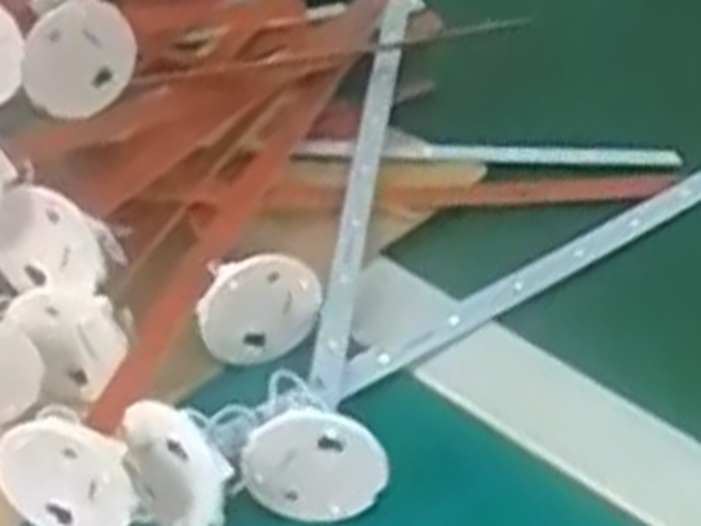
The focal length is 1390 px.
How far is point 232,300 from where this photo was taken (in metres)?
0.42

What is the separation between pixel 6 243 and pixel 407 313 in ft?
0.42

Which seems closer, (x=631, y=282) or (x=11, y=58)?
(x=11, y=58)

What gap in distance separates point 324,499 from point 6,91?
0.533 ft

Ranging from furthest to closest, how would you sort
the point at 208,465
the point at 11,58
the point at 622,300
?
the point at 622,300
the point at 11,58
the point at 208,465

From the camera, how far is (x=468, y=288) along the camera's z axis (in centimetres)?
46.8

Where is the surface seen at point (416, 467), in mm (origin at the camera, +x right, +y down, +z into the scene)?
(19, 58, 396)

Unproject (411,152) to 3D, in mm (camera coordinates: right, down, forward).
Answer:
(23, -42, 532)

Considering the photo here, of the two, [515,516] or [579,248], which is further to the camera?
[579,248]

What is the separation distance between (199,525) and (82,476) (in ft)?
0.11

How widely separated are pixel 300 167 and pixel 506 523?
0.17 meters

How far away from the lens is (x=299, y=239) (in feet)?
1.60

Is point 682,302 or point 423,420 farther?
point 682,302

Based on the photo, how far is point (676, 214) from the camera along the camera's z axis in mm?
533

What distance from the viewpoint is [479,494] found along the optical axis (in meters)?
0.39

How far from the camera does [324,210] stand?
1.649ft

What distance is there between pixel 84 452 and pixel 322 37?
276 millimetres

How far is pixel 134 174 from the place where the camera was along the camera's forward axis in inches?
17.72

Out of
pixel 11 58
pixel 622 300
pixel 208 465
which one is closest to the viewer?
pixel 208 465

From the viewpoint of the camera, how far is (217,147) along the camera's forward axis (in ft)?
1.61

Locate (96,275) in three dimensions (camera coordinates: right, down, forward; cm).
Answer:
(-7.5, 0.4, 40.8)

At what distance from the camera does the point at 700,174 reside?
21.67 inches

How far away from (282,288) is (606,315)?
0.12 m
